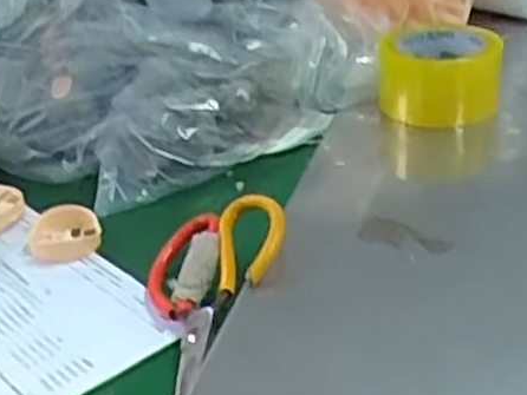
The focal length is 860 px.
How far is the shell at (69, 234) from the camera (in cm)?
68.1
